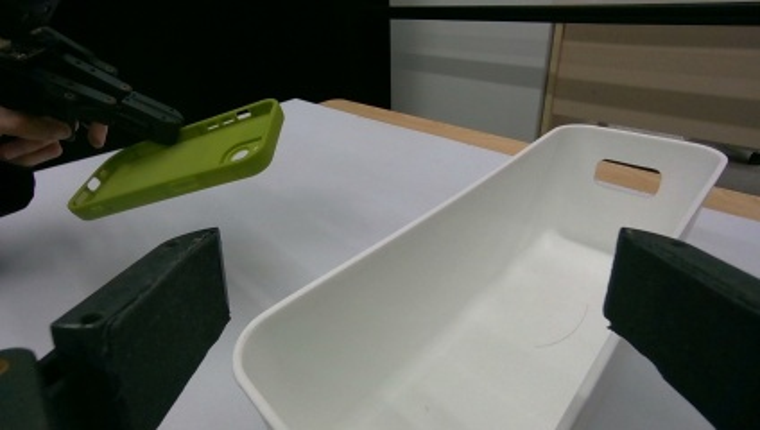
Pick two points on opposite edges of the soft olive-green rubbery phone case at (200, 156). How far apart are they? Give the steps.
Actual span ~ 15.6 cm
Endpoints: (70, 200), (279, 130)
Span in the image = sqrt((279 - 70)**2 + (200 - 130)**2) = 220 px
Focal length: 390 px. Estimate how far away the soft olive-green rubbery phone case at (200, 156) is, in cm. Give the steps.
Depth = focal length * actual span / span in the image = 390 * 15.6 / 220 = 27.7 cm
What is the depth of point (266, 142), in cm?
24.1
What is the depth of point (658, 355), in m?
0.078
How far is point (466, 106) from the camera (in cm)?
168.6
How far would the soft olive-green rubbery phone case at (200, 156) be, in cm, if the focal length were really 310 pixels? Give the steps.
Depth = focal length * actual span / span in the image = 310 * 15.6 / 220 = 22.0 cm
